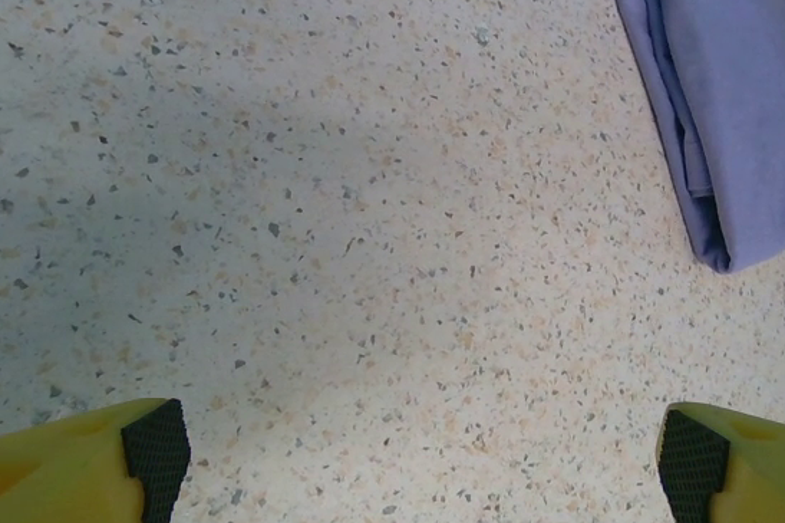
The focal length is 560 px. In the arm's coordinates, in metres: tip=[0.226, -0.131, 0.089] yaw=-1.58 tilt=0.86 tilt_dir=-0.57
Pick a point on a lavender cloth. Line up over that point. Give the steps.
Lavender cloth: pixel (757, 73)
Spot straight below the gripper: (275, 397)
Offset right in the picture: about 0.246 m
Offset up in the picture: about 0.158 m
Picture right, in the arm's axes = (cos(yaw), sin(yaw)) = (cos(-1.58), sin(-1.58)) = (-0.009, -1.000)
Picture up, in the arm's axes = (-sin(yaw), cos(yaw)) = (1.000, -0.009)
Move = offset right * picture right + offset up * picture up = 0.246 * (-0.009, -1.000) + 0.158 * (1.000, -0.009) = (0.156, -0.247) m
Target = tip + move = (0.226, -0.131) + (0.156, -0.247) = (0.382, -0.378) m
Length of the move = sqrt(0.156^2 + (-0.247)^2) = 0.292 m
Already lined up (within 0.02 m)? 0.292 >= 0.02, so no
